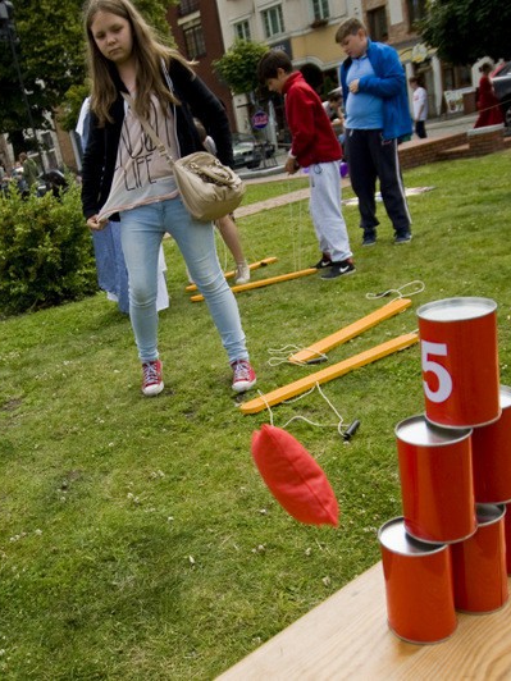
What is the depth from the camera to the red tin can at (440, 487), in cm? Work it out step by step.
Edge pixels: (421, 415), (429, 543)
Real span across the view ≈ 21.3 cm
Span in pixels = √((429 − 421)² + (543 − 415)²) = 128 px
Focal length ≈ 720 px
Depth = focal length × real span / span in pixels = 720 × 21.3 / 128 = 119.8 cm
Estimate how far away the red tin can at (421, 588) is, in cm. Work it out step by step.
Edge pixels: (400, 518), (415, 644)
Real span across the view ≈ 21.3 cm
Span in pixels = √((415 − 400)² + (644 − 518)²) = 127 px
Depth = focal length × real span / span in pixels = 720 × 21.3 / 127 = 120.8 cm
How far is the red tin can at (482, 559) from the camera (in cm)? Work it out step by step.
Edge pixels: (477, 504), (482, 613)
Real span across the view ≈ 19.1 cm
Span in pixels = √((482 − 477)² + (613 − 504)²) = 109 px
Depth = focal length × real span / span in pixels = 720 × 19.1 / 109 = 126.2 cm
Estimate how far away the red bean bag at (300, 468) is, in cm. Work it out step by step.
Edge pixels: (261, 426), (336, 526)
Real span across the view ≈ 25.0 cm
Span in pixels = √((336 − 261)² + (526 − 426)²) = 125 px
Depth = focal length × real span / span in pixels = 720 × 25.0 / 125 = 144.0 cm
